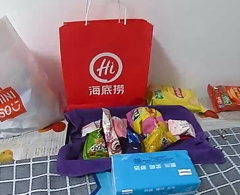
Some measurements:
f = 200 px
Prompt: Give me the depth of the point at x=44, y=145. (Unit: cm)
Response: 48.5 cm from the camera.

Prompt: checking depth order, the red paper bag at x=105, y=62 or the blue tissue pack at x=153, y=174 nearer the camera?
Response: The blue tissue pack is closer to the camera.

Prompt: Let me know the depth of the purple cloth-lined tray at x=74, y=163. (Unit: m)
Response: Looks like 0.382 m.

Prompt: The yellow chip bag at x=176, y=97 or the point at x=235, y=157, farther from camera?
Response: It would be the yellow chip bag at x=176, y=97.

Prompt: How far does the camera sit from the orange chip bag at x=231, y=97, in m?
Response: Around 0.654 m.

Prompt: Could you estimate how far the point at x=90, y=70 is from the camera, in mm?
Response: The depth is 521 mm.

